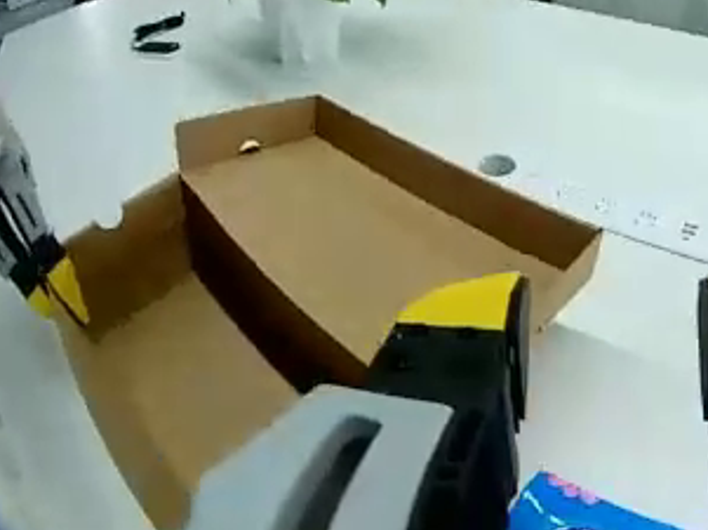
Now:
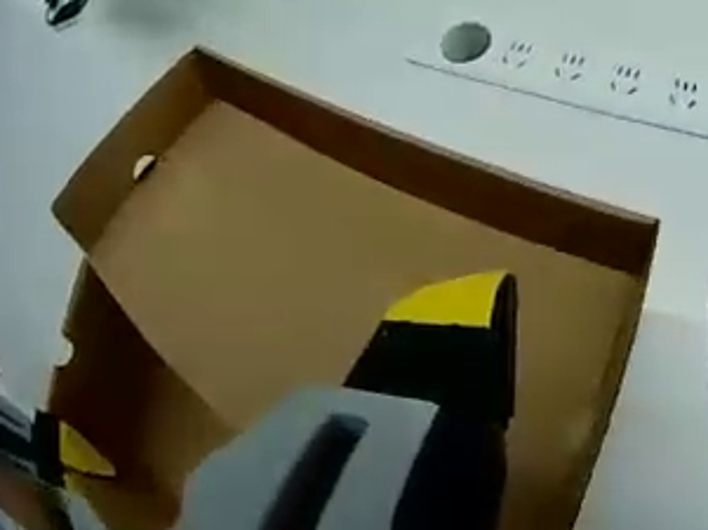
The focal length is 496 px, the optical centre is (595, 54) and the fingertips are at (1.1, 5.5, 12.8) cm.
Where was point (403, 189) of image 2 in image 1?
[454, 214]
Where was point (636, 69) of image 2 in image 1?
[614, 200]
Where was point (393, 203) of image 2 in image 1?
[443, 223]
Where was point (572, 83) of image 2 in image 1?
[567, 201]
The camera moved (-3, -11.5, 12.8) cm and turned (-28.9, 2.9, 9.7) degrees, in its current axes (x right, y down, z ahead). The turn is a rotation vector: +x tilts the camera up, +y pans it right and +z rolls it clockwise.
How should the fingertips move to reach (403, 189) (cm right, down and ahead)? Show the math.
Match in image 1: (454, 214)
Lens distortion: large, but it mostly cancels out here
Without the rotation = (454, 214) rotated by (28.9, -2.9, -9.7) degrees = (440, -18)
Disparity in y = -18 - 189 = -207 px
Pixels from centre = -18 - 54 = -72 px
Depth = (focal length * move down - pixels from centre * move ahead) / disparity = (496 * (-11.5) - (-72) * 12.8) / (-207) = (-5704 - (-921.6)) / (-207) = -4782.4 / (-207) = 23.1 cm
Right of the camera: about -9.8 cm
Down from the camera: about 6.8 cm
From the fingertips = (right, down, depth) - fingertips = (-9.8, 6.8, 23.1) - (1.1, 5.5, 12.8) = (-10.9, 1.3, 10.3) cm
Between the fingers? no
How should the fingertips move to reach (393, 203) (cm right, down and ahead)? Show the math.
Match in image 1: (443, 223)
Lens distortion: large, but it mostly cancels out here
Without the rotation = (443, 223) rotated by (28.9, -2.9, -9.7) degrees = (432, -8)
Disparity in y = -8 - 203 = -211 px
Pixels from centre = -8 - 54 = -62 px
Depth = (focal length * move down - pixels from centre * move ahead) / disparity = (496 * (-11.5) - (-62) * 12.8) / (-211) = (-5704 - (-793.6)) / (-211) = -4910.4 / (-211) = 23.3 cm
Right of the camera: about -10.5 cm
Down from the camera: about 7.7 cm
From the fingertips = (right, down, depth) - fingertips = (-10.5, 7.7, 23.3) - (1.1, 5.5, 12.8) = (-11.6, 2.2, 10.5) cm
Between the fingers? no
